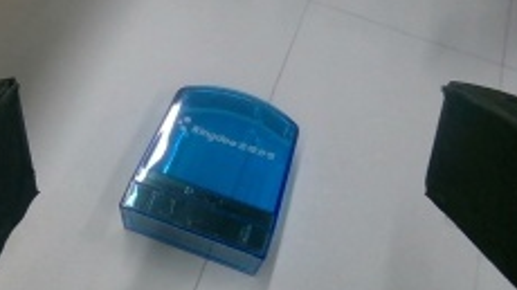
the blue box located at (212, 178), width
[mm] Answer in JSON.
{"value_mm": 50}
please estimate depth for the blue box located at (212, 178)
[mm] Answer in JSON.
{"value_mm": 164}
